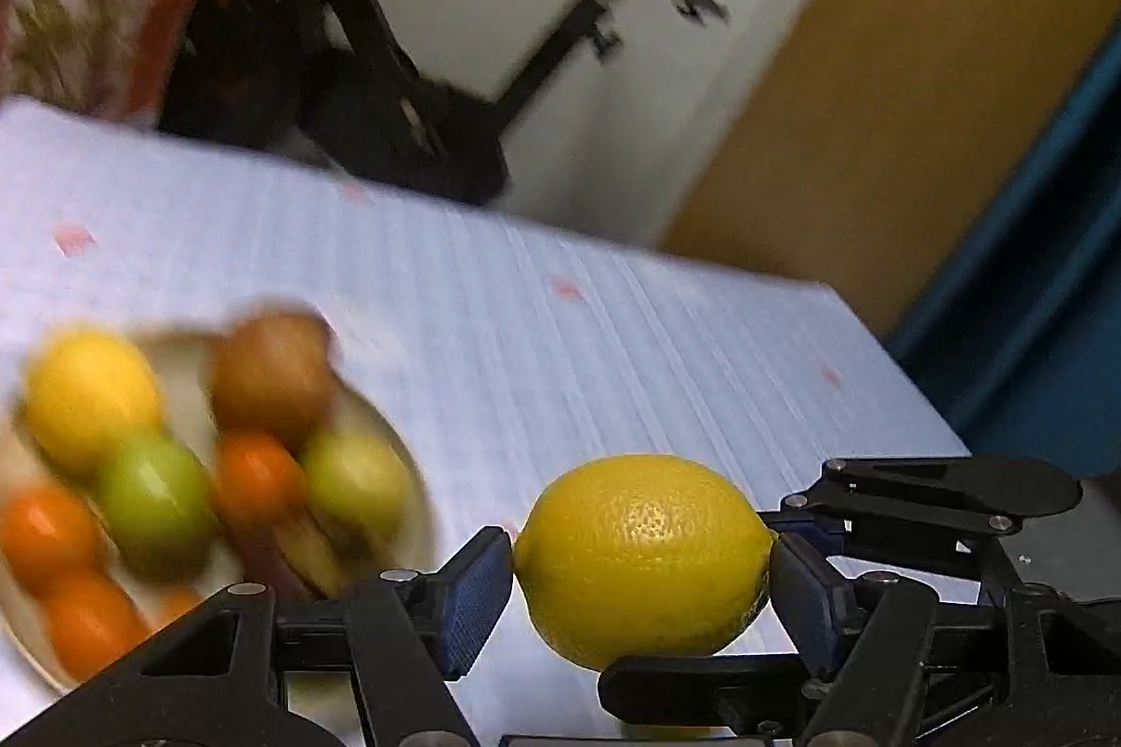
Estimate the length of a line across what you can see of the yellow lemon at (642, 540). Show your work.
True size ≈ 4.5 cm
Edge pixels: (628, 454), (661, 655)
Size in pixels = √((661 − 628)² + (655 − 454)²) = 204 px
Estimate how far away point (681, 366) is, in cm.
49.0
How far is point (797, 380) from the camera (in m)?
0.566
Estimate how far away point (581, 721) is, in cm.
24.3
